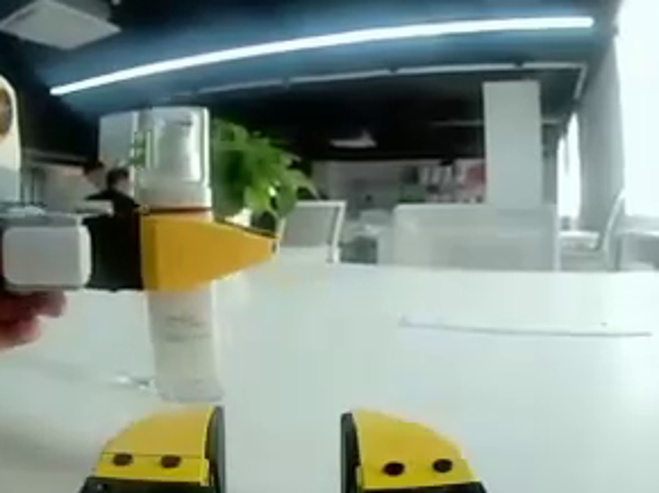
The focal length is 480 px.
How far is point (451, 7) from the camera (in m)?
3.499
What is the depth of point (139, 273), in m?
0.162
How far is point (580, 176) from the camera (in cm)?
452.7
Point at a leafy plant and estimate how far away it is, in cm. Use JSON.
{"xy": [257, 178], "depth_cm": 94.2}
